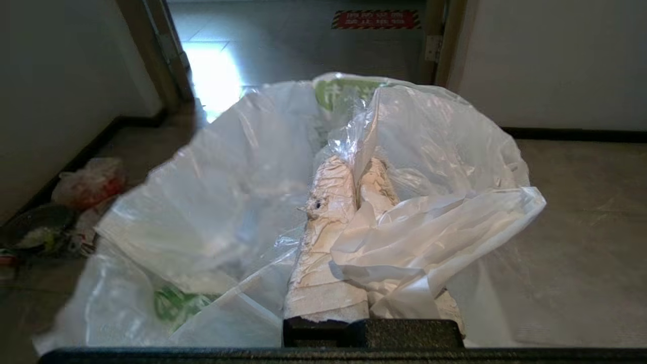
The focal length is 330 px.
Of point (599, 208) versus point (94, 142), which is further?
point (94, 142)

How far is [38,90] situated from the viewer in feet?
3.546

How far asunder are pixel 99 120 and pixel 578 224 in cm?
175.1

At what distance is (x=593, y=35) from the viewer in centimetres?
99.0

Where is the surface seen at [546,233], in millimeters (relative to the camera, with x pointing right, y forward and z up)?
(642, 933, -140)

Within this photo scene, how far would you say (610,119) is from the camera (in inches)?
45.89

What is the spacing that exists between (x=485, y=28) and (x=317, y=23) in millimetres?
1606

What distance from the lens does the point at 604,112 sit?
1.153m

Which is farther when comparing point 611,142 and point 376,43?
point 376,43

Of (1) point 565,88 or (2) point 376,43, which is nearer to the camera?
(1) point 565,88

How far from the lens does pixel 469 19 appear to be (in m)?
1.012

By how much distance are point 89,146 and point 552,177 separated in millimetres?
1715

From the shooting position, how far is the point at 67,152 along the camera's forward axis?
1.200 metres

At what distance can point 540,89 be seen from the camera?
112.3cm

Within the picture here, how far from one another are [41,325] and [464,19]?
4.788 feet

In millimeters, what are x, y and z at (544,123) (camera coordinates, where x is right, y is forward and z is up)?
(826, 1208, 228)

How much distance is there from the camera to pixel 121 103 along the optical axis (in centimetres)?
139.1

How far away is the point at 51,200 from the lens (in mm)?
1034

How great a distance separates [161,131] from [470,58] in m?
1.255

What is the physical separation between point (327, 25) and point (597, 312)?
220.2 centimetres

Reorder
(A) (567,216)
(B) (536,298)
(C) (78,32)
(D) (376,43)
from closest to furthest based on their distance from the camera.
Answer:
1. (B) (536,298)
2. (A) (567,216)
3. (C) (78,32)
4. (D) (376,43)

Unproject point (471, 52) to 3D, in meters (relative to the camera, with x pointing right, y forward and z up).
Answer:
(0.488, 1.068, 0.433)

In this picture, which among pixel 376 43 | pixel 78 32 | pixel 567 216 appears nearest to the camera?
pixel 567 216
